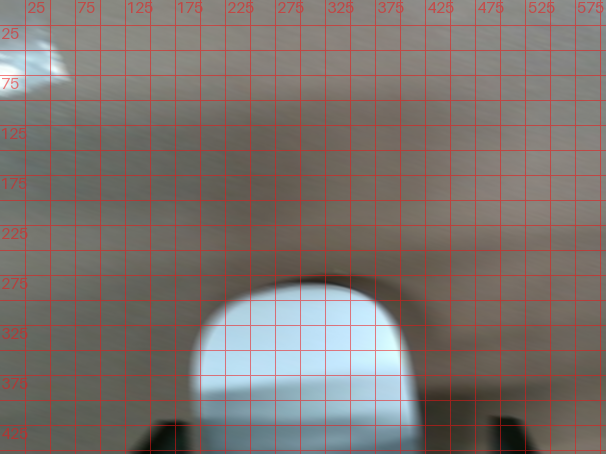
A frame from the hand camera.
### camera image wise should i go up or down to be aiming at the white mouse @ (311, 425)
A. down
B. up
B

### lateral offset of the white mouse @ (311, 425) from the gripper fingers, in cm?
0.7 centimetres left

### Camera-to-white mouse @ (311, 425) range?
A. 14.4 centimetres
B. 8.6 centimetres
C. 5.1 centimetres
A

